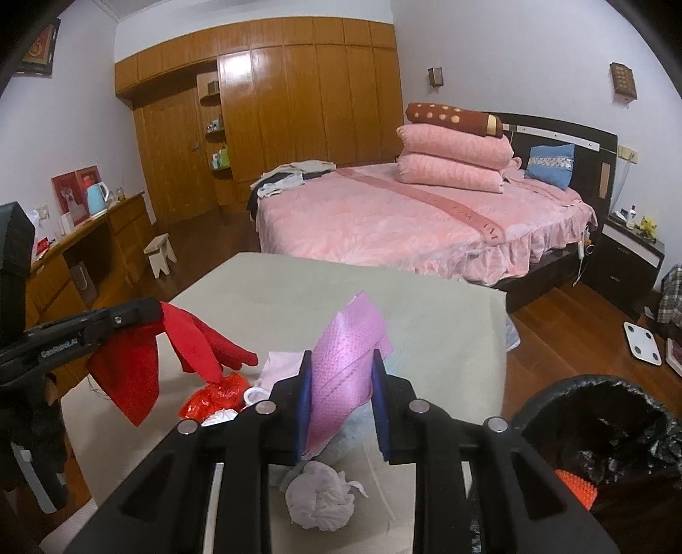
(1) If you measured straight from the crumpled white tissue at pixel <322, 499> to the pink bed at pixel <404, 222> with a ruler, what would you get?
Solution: Approx. 32.0 inches.
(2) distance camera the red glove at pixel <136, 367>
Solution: Approx. 5.6 inches.
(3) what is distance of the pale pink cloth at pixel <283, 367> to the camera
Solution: Approx. 11.2 inches.
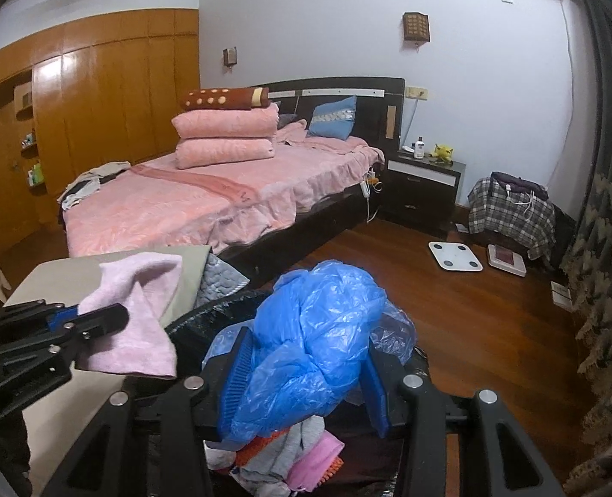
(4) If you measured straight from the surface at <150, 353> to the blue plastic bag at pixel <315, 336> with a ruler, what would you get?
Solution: Approx. 5.0 inches.
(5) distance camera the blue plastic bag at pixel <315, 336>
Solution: Approx. 3.7 inches.
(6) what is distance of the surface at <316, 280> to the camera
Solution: Approx. 4.4 inches.
